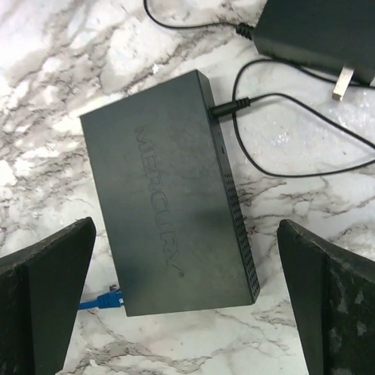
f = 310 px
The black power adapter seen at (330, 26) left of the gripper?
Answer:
no
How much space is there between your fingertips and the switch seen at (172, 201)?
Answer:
6.9cm
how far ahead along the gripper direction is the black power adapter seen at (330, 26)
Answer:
9.6cm
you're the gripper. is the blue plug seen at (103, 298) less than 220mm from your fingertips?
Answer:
yes
